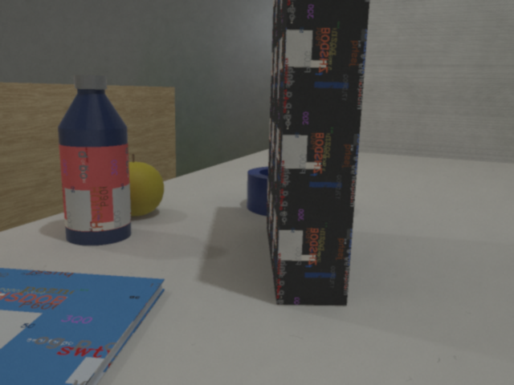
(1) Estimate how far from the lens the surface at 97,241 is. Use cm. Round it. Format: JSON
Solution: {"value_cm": 44}
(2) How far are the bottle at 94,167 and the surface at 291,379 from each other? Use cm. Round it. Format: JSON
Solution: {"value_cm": 28}
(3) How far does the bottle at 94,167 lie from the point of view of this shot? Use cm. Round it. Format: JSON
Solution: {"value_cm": 43}
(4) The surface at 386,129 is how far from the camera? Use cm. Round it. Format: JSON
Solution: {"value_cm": 115}
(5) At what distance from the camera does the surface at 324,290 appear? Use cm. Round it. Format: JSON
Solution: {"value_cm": 33}
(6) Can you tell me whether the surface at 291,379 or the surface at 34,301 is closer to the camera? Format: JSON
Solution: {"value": "surface at 291,379"}
